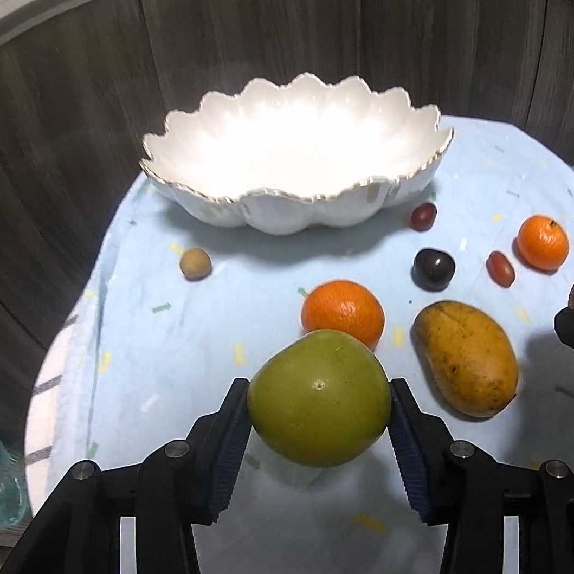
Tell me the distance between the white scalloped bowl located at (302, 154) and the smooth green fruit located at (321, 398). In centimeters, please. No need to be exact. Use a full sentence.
The smooth green fruit located at (321, 398) lies at a distance from the white scalloped bowl located at (302, 154) of about 32 centimeters.
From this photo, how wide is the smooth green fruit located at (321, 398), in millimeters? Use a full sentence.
The true width of the smooth green fruit located at (321, 398) is 43 millimeters.
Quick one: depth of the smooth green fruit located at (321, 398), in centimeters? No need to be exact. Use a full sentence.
Relative to the camera, the smooth green fruit located at (321, 398) sits at a depth of 9 centimeters.
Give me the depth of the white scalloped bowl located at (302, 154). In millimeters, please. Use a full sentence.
The white scalloped bowl located at (302, 154) sits 347 millimeters from the camera.
